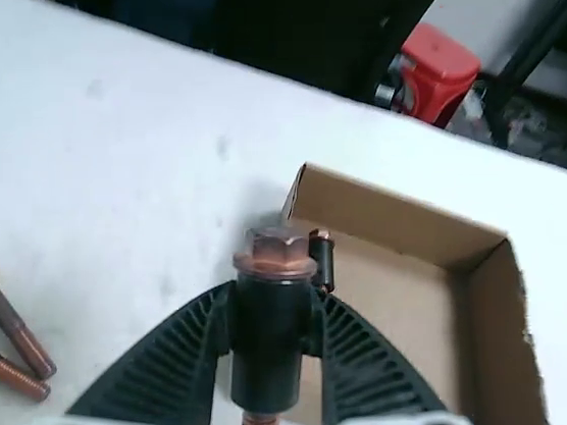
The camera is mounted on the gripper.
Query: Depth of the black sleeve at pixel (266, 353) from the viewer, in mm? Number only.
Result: 115
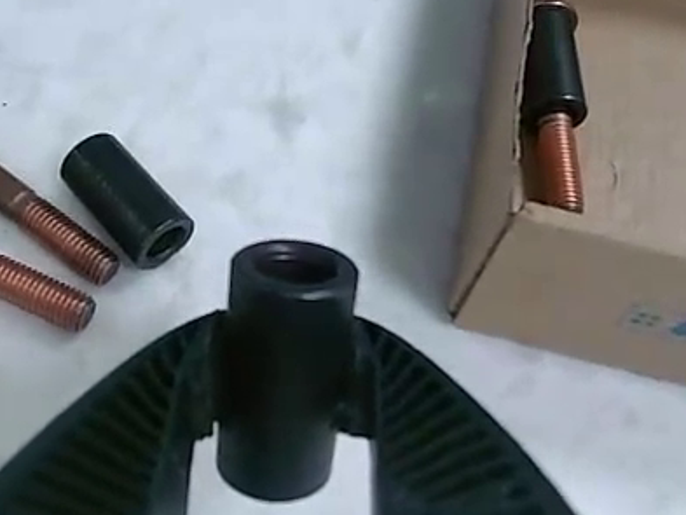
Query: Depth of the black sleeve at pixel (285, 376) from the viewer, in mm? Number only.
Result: 116
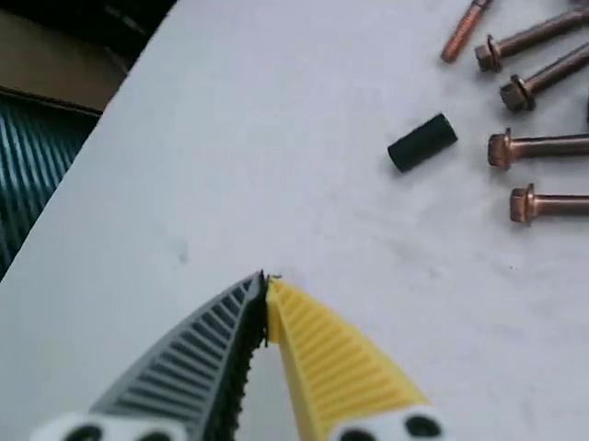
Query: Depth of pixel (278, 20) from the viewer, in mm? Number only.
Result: 269
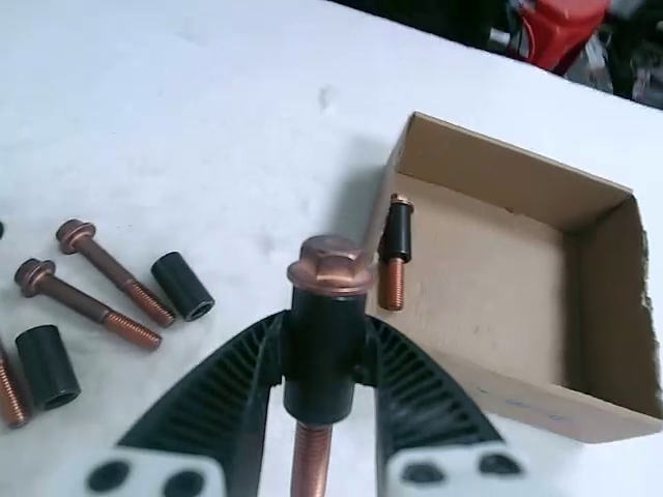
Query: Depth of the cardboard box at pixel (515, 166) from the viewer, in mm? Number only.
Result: 280
